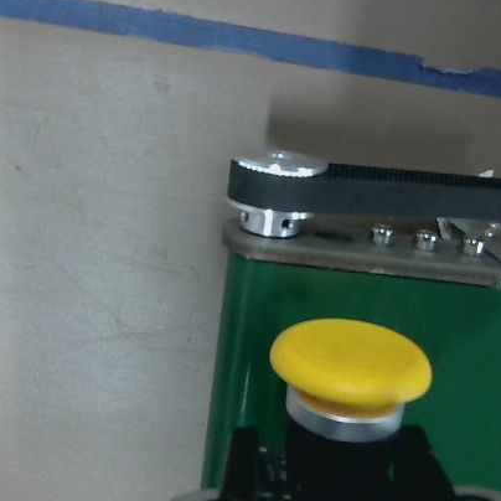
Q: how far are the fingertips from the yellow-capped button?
0.038 m

